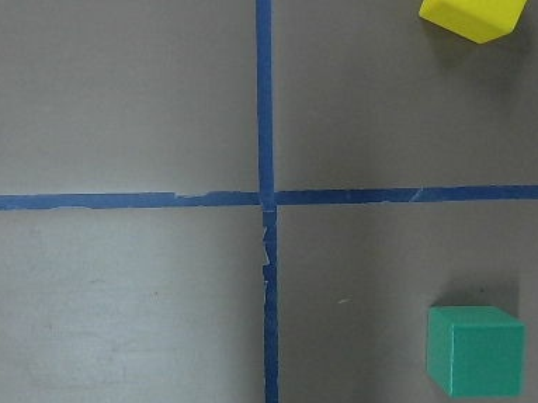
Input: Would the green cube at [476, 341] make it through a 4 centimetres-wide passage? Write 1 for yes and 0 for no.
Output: 0
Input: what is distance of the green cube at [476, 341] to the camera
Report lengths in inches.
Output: 16.4 inches
